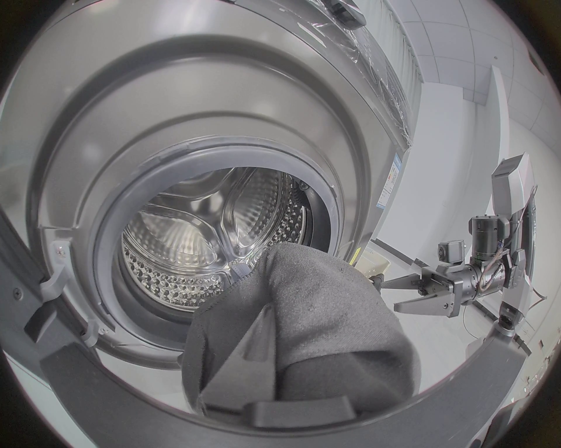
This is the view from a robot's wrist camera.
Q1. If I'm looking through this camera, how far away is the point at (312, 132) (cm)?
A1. approximately 13.0 cm

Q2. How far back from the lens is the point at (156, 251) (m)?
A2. approximately 0.341 m

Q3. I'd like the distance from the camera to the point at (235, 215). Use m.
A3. approximately 0.445 m

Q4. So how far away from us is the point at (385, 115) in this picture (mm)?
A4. approximately 156 mm

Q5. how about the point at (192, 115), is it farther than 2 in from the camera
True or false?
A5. true

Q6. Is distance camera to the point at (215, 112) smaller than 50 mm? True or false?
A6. false

